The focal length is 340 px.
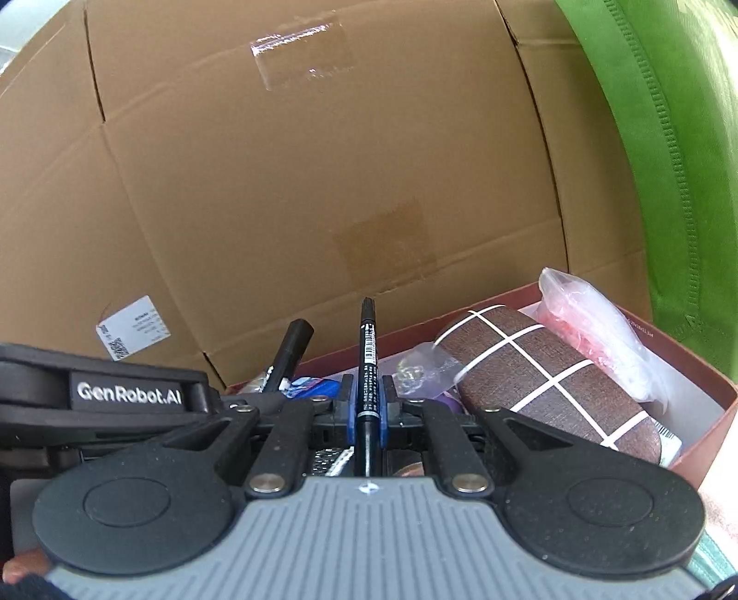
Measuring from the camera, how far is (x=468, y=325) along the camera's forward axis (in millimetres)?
200

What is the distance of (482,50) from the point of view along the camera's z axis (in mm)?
211

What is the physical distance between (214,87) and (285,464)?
252mm

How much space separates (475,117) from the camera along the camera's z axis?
0.760 feet

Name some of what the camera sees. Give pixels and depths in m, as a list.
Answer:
- pink-filled plastic bag (595, 333): 0.156 m

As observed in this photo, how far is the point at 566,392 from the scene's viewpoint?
0.417ft

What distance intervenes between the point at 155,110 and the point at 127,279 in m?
0.14

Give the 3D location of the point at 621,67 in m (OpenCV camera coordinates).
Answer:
(0.188, -0.179, 0.159)

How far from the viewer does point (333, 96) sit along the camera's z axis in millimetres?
212

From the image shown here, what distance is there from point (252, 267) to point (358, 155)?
0.375ft

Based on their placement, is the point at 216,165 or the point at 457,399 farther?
the point at 216,165

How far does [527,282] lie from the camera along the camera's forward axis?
0.946ft

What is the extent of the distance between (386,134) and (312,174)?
0.203 feet

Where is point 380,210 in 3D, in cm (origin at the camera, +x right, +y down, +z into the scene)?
(0.6, -7.0, 24.8)

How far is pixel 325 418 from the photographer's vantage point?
9.7 cm

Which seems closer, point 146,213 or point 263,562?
point 263,562

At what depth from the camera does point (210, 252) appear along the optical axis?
0.24 metres

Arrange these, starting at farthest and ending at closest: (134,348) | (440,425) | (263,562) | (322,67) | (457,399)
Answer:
(134,348) → (322,67) → (457,399) → (440,425) → (263,562)
